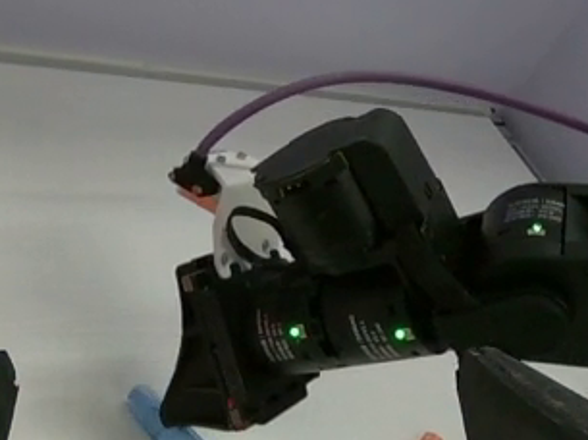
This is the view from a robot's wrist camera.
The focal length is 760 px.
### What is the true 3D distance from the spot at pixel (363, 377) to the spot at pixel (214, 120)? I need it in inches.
12.2

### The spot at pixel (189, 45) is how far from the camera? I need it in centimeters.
83.4

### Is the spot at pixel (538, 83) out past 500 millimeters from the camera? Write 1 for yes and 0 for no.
1

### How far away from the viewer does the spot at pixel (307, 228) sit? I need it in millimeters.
333

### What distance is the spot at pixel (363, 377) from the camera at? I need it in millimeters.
606

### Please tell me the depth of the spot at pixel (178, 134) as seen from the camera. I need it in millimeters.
727

